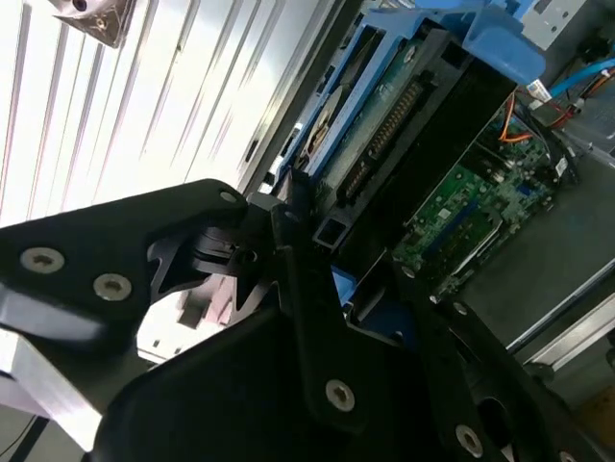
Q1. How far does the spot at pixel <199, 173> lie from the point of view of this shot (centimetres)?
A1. ~50.3 centimetres

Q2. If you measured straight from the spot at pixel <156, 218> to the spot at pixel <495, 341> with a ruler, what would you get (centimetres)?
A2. ~10.2 centimetres

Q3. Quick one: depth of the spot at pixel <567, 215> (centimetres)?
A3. ~45.1 centimetres

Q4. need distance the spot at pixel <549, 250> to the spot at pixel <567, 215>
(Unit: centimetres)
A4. ~4.9 centimetres

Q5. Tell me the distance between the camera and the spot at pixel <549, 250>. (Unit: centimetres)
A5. ~44.8 centimetres

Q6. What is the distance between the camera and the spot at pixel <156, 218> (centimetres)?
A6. ~9.0 centimetres

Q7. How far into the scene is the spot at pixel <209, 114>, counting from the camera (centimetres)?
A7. ~46.3 centimetres

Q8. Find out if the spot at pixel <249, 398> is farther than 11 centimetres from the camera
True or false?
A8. false

